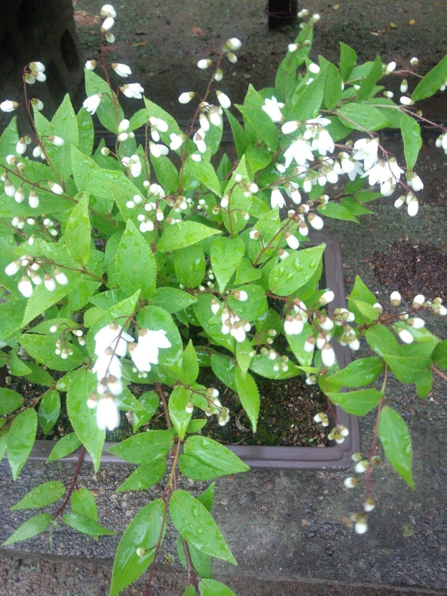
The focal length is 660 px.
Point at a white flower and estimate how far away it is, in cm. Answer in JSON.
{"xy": [111, 339], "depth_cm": 34.5}
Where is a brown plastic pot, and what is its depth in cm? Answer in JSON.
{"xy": [282, 453], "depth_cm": 50.5}
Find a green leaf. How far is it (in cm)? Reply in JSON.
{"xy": [84, 414], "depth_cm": 37.4}
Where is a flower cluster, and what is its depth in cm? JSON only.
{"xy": [113, 364], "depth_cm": 34.0}
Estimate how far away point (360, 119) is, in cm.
44.4
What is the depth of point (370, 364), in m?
0.379
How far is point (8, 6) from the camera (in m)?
0.690
